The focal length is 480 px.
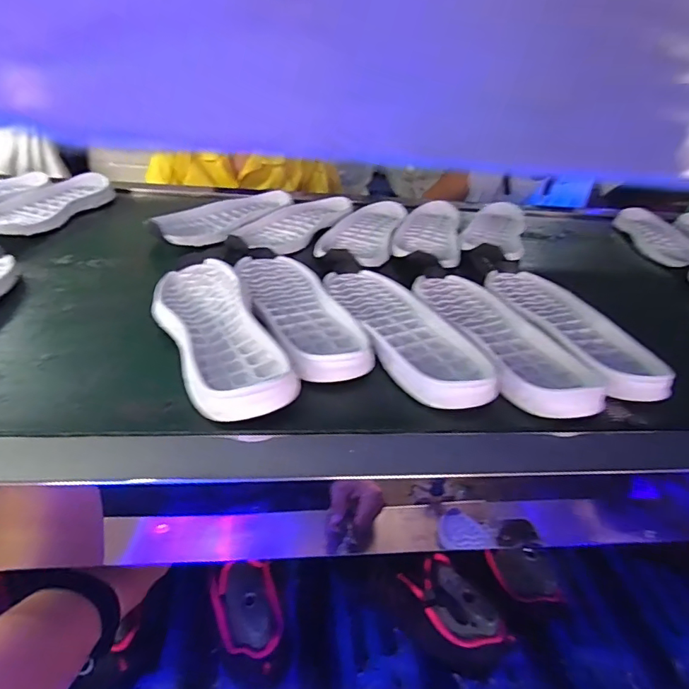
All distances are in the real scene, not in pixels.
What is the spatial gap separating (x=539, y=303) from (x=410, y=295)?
164mm

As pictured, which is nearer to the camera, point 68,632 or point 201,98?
point 68,632

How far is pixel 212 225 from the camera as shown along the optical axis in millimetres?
749

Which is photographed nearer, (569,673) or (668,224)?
(569,673)

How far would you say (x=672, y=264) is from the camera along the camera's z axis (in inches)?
30.69

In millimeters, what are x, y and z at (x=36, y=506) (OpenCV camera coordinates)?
(-248, 130, 389)

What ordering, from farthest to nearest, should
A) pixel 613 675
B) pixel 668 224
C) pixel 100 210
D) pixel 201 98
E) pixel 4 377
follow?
1. pixel 201 98
2. pixel 668 224
3. pixel 100 210
4. pixel 613 675
5. pixel 4 377

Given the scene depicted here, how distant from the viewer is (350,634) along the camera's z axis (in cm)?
61.5

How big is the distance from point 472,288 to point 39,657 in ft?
1.77

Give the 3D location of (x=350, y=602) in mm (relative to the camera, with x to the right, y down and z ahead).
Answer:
(9, 343, 640)

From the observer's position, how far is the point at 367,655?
23.55 inches

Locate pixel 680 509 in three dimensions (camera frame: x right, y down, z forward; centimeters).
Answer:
(51.8, 25.4, 73.6)

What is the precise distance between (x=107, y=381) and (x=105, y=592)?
0.18 m

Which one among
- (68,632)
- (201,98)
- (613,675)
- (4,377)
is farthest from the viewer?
(201,98)

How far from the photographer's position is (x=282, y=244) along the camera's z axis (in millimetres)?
696

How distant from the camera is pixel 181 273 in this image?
566mm

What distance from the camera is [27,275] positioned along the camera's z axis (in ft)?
1.83

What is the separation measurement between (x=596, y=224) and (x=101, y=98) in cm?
179.3

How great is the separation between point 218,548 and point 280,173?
1.14 m

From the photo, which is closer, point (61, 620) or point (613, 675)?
point (61, 620)

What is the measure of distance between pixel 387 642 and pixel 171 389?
1.466 ft

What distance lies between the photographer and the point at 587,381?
434mm

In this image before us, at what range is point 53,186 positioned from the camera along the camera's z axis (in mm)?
818
